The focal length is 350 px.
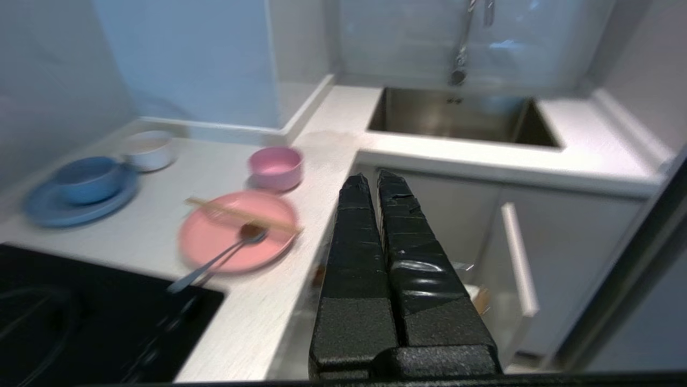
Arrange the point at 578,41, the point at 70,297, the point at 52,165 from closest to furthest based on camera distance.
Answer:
1. the point at 70,297
2. the point at 52,165
3. the point at 578,41

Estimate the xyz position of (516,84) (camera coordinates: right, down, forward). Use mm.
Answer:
(666, -433, 1322)

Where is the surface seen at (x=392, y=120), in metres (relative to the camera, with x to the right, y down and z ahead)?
(0.199, -0.305, 1.375)

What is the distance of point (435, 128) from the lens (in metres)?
1.352

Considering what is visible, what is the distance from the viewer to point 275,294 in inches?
20.98

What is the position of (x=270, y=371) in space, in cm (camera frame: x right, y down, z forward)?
(-9.2, 22.3, 44.9)

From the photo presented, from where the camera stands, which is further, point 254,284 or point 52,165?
point 52,165

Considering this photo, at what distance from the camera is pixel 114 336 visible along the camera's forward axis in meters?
0.469

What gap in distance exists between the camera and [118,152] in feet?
2.719

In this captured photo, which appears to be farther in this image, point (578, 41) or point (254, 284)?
point (578, 41)

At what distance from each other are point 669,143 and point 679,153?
3.9cm

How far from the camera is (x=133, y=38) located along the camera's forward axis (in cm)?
81.7

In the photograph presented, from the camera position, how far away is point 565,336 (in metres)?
1.128

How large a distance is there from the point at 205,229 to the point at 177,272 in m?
0.095

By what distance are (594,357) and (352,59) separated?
134.1 cm

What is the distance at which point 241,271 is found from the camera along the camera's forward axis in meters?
0.550

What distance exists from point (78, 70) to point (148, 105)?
161 mm

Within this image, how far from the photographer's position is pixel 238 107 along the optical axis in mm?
864

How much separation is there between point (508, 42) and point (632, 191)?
745mm

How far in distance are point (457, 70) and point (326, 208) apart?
942mm

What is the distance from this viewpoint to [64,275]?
53.8cm

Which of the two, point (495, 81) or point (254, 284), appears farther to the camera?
point (495, 81)

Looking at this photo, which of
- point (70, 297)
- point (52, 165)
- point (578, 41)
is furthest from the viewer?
point (578, 41)
